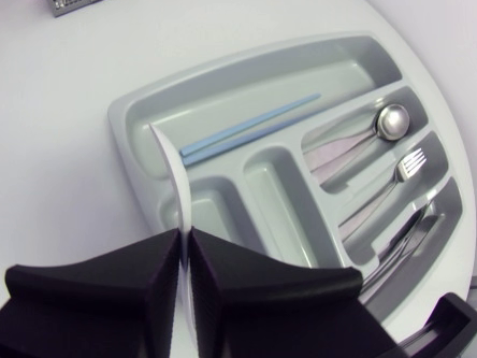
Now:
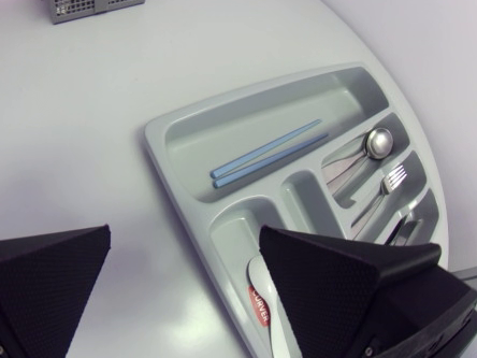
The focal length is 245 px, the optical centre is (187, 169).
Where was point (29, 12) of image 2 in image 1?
[35, 8]
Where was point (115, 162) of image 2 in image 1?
[89, 142]
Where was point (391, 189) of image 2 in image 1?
[407, 176]
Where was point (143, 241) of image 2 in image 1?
[108, 217]
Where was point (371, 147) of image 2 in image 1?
[382, 126]
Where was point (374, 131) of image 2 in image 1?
[386, 108]
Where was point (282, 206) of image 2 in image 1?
[244, 188]
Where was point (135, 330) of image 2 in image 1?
hidden
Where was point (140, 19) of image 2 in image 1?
[129, 5]
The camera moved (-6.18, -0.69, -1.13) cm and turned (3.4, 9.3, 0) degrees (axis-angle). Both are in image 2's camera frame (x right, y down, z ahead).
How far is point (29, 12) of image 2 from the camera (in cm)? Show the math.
In image 1: (35, 8)
Lens distortion: too large to triangulate
Depth ~ 26.7 cm
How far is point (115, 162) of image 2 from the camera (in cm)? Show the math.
In image 1: (89, 142)
Lens distortion: too large to triangulate
Depth ~ 21.1 cm
